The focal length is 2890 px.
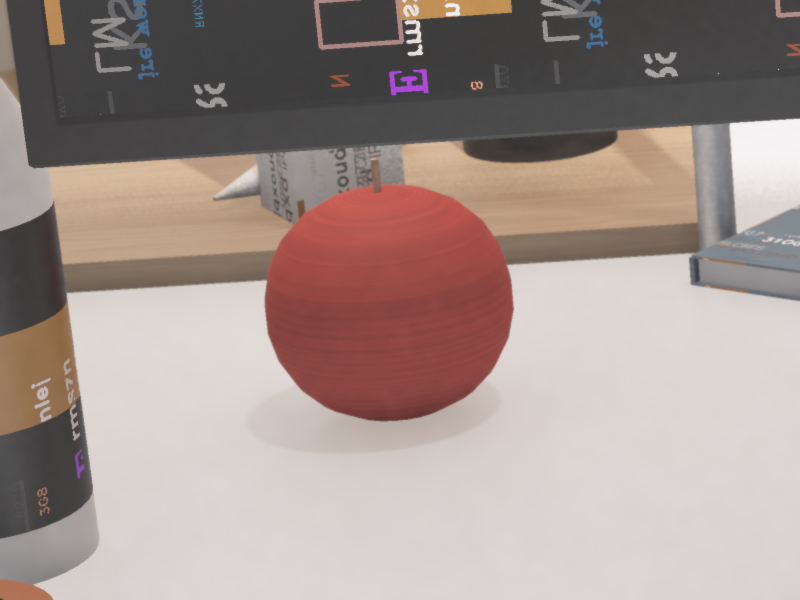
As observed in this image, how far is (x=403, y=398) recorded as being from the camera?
84.7 cm

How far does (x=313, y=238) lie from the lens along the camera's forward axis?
0.848 metres

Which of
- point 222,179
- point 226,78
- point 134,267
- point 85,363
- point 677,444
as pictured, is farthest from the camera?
point 222,179

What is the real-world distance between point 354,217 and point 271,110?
0.191 meters

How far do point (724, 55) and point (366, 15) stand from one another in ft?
0.264

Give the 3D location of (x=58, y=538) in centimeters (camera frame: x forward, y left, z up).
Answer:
(77.7, 9.2, -6.4)

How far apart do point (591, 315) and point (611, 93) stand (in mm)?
310

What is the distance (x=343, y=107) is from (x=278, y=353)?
217mm

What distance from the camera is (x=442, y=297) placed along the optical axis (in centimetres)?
83.7

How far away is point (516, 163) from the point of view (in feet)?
3.636

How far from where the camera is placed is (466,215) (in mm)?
859

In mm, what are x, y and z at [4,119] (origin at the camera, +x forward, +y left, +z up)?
(752, 103, 47)

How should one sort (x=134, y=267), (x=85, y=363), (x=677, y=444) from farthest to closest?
(x=134, y=267) → (x=85, y=363) → (x=677, y=444)

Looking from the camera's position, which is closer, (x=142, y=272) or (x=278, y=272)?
(x=278, y=272)

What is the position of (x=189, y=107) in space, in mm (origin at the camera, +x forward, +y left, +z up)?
(660, 48, 44)

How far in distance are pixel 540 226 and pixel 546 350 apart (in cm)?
10.7

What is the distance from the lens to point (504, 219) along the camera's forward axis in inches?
40.72

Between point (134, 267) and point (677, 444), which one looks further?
point (134, 267)

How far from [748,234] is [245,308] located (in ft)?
0.573

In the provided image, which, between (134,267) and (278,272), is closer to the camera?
(278,272)

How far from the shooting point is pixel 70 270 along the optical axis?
103.5 cm

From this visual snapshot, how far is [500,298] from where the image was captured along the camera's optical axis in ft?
2.801

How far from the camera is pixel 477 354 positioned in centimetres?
84.9
